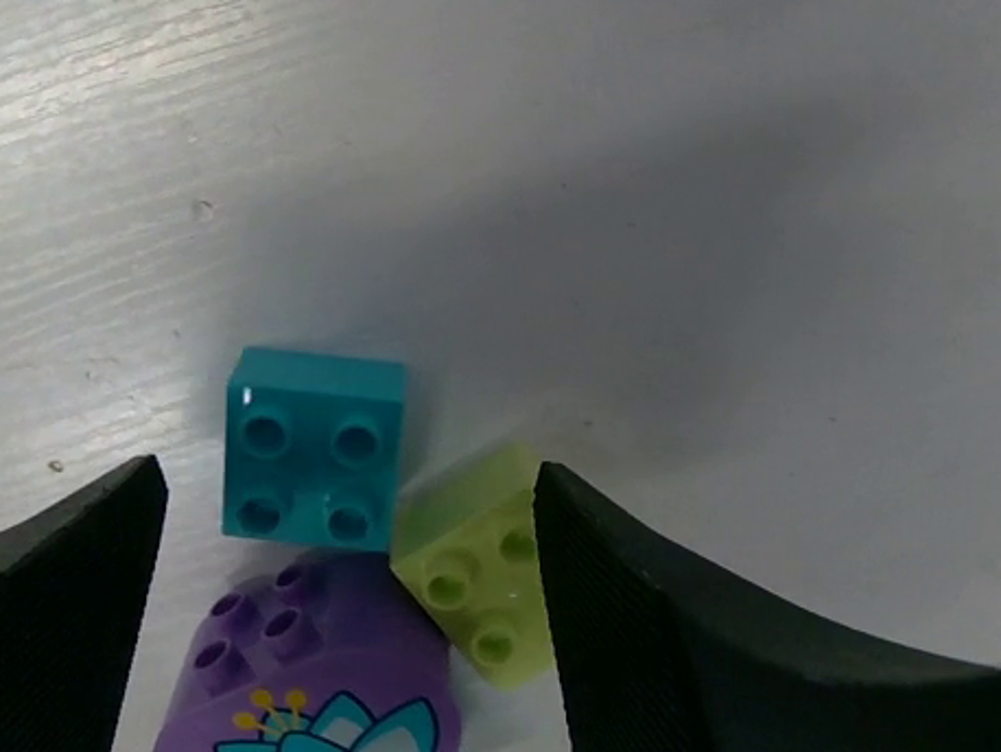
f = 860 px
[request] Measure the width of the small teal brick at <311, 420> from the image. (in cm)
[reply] 3.0 cm
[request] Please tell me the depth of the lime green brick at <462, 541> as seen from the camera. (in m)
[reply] 0.155 m
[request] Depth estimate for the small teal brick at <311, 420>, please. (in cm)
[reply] 14.8 cm
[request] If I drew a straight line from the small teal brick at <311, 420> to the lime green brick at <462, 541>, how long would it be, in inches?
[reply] 1.4 in
